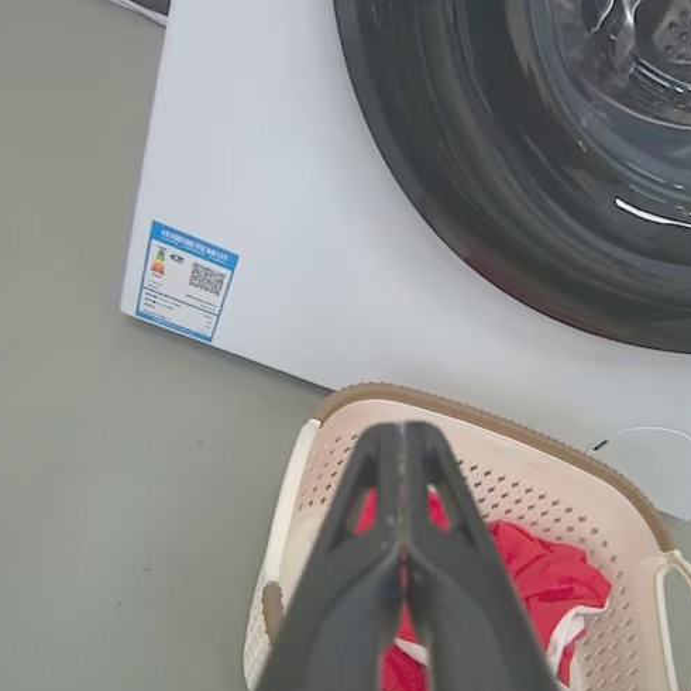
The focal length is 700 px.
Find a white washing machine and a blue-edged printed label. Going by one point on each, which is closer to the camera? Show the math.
White washing machine: at (649, 130), depth ~ 46.6 cm
Blue-edged printed label: at (192, 267), depth ~ 59.8 cm
Depths: 46.6 < 59.8
Closer to the camera: white washing machine
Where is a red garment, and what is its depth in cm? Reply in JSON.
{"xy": [561, 588], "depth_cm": 53.6}
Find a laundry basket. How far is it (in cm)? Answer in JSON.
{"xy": [543, 490], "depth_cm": 58.1}
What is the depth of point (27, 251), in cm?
63.8
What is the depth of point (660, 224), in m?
0.48
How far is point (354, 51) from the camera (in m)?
0.43
